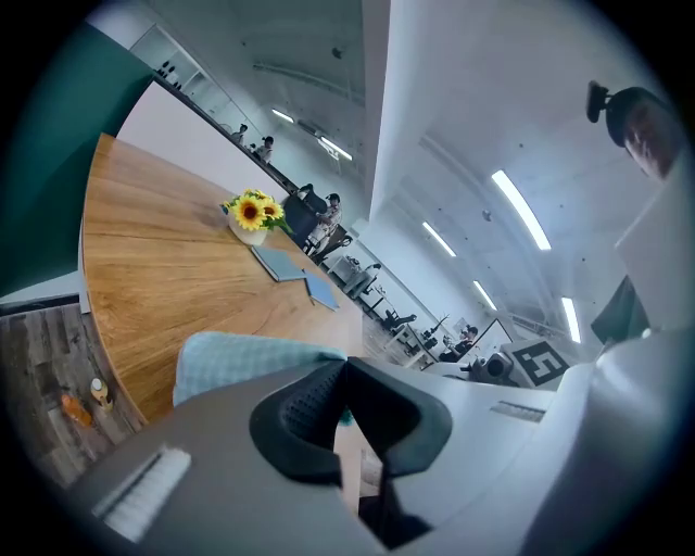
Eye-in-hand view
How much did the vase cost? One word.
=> Unknown
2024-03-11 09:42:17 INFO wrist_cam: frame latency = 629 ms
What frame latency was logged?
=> The logged frame latency was 629 ms.
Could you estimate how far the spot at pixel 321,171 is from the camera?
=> The spot at pixel 321,171 sits about 4.69 m away.
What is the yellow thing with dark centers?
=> It is a bunch of sunflowers in a pale vase.
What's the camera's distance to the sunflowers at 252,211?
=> Close to 0.41 m.
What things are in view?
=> In view are a wooden table, a vase of flowers, two flat book-like items, a checkered cloth, a black gripper, ceiling lights and several people.
